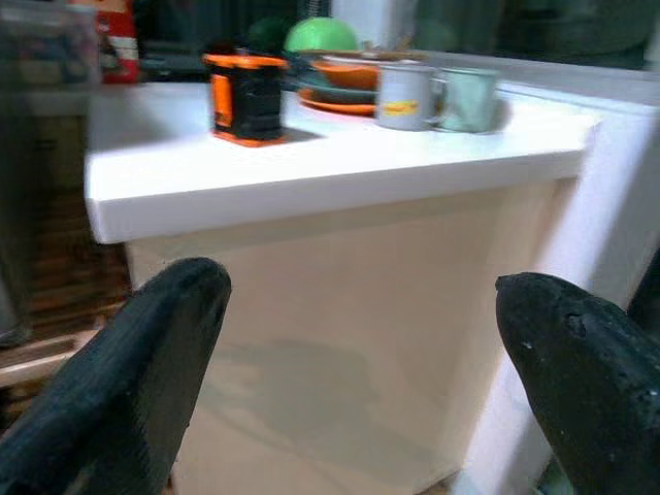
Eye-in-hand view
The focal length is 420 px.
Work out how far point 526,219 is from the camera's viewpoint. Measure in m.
It's roughly 0.593 m from the lens.
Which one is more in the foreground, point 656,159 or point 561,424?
Point 561,424 is the nearer one.
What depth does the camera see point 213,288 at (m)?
Close to 0.091 m.
